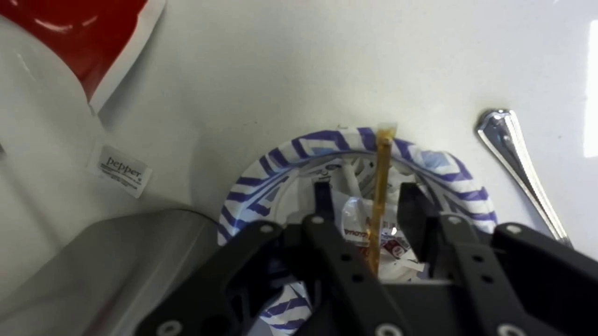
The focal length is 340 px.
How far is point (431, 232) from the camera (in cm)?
13.3
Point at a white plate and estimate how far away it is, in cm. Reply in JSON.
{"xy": [287, 158], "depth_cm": 16.3}
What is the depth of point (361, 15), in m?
0.167
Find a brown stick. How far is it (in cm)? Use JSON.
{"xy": [381, 182], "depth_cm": 15.8}
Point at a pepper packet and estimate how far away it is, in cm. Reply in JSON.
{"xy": [122, 170], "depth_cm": 21.7}
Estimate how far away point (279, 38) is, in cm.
17.5
